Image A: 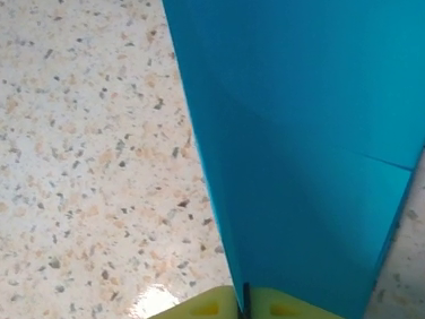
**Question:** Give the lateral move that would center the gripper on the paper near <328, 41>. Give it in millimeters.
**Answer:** For the paper near <328, 41>: 21 millimetres right.

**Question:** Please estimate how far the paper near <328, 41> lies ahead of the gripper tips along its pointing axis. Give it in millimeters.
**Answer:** Still 45 millimetres.

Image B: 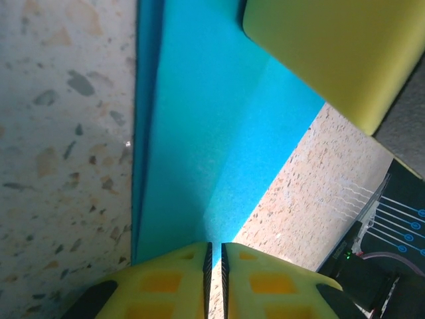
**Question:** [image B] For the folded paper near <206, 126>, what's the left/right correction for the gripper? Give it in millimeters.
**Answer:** For the folded paper near <206, 126>: 3 millimetres left.

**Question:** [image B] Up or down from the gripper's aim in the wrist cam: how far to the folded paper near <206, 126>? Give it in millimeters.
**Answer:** You need 49 millimetres up.

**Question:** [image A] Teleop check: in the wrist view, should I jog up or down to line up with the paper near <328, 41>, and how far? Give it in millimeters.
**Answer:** Target offset 46 millimetres up.

